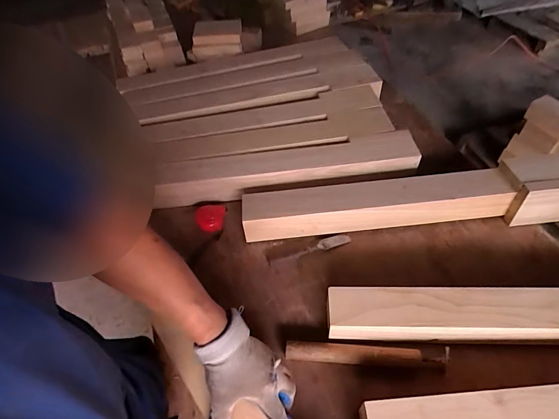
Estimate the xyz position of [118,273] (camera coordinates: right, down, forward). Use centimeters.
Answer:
(-19.9, 7.9, 43.7)

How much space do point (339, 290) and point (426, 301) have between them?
0.147 meters

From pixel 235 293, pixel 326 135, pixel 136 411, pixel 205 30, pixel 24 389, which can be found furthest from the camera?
pixel 205 30

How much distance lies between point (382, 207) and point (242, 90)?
0.599 meters

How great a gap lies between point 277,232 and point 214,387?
372mm

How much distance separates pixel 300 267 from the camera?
0.743 m

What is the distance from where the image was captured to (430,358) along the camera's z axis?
0.607 m

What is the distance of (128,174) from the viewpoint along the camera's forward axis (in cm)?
82.5

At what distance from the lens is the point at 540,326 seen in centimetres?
57.1

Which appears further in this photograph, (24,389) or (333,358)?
(333,358)

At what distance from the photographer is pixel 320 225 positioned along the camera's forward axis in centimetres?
77.6

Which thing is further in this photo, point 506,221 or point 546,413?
point 506,221

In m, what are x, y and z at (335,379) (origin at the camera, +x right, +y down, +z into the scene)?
(0.096, 0.292, 0.608)

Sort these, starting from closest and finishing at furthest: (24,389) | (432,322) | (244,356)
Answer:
1. (24,389)
2. (244,356)
3. (432,322)

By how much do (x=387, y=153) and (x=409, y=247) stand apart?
22.9 cm

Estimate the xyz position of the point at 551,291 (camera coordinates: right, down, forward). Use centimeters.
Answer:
(46.3, 14.0, 59.9)

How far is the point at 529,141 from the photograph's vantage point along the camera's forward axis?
1.578m

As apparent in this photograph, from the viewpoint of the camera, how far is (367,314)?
59.5 cm

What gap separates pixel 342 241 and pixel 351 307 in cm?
21.3

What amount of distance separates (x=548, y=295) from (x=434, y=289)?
18.7cm

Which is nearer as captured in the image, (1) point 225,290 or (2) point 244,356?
(2) point 244,356

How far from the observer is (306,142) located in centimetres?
89.5

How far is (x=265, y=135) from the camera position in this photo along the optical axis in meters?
0.917
